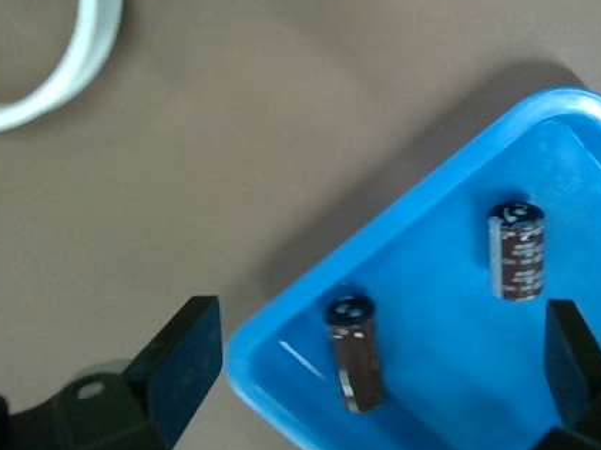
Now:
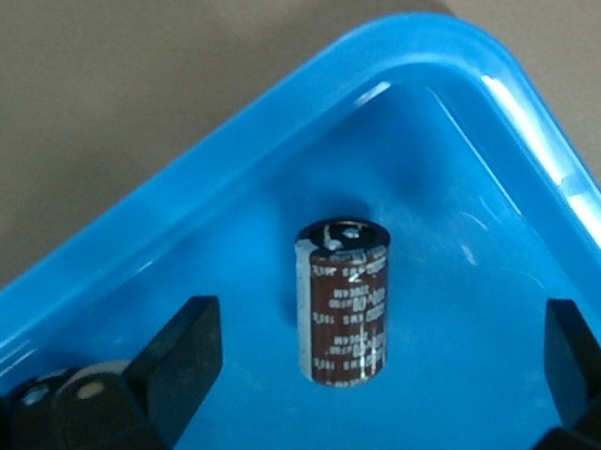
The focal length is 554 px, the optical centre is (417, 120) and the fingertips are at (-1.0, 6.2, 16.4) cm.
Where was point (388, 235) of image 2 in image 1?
[542, 212]
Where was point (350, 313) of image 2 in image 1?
[524, 258]
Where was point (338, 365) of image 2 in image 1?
[518, 288]
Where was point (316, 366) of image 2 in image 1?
[505, 289]
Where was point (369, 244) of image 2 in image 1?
[533, 217]
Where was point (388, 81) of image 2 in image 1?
[541, 126]
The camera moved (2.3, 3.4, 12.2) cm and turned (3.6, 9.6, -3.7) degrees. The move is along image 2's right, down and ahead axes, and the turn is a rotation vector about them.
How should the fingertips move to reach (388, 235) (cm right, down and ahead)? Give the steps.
Same point in image 1: (542, 212)
Lens distortion: small
Corrected for the turn = (542, 212) rotated by (-3.6, -9.6, 3.7) degrees = (441, 251)
Shift in x = 441 - 388 = 53 px
Pixels from centre = 441 - 417 = 24 px
Depth = (focal length × move right - pixels from centre × move ahead) / shift = (554 × 2.3 - 24 × 12.2) / 53 = (1274.2 - 292.8) / 53 = 981.4 / 53 = 18.5 cm
Right of the camera = (x - centre x) × depth / focal length = (388 - 417) × 18.5 / 554 = -1.0 cm
Down from the camera = (y - centre y) × depth / focal length = (235 - 120) × 18.5 / 554 = 3.8 cm
Offset = (right, down, depth) - fingertips = (-1.0, 3.8, 18.5) - (-1.0, 6.2, 16.4) = (0.0, -2.4, 2.1) cm
Between the fingers? no
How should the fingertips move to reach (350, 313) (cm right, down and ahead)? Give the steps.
Same point in image 1: (524, 258)
Lens distortion: small
Corrected for the turn = (524, 258) rotated by (-3.6, -9.6, 3.7) degrees = (421, 297)
Shift in x = 421 - 350 = 71 px
Pixels from centre = 421 - 417 = 4 px
Depth = (focal length × move right - pixels from centre × move ahead) / shift = (554 × 2.3 - 4 × 12.2) / 71 = (1274.2 - 48.8) / 71 = 1225.4 / 71 = 17.3 cm
Right of the camera = (x - centre x) × depth / focal length = (350 - 417) × 17.3 / 554 = -2.1 cm
Down from the camera = (y - centre y) × depth / focal length = (313 - 120) × 17.3 / 554 = 6.0 cm
Offset = (right, down, depth) - fingertips = (-2.1, 6.0, 17.3) - (-1.0, 6.2, 16.4) = (-1.1, -0.2, 0.9) cm
Between the fingers? maybe
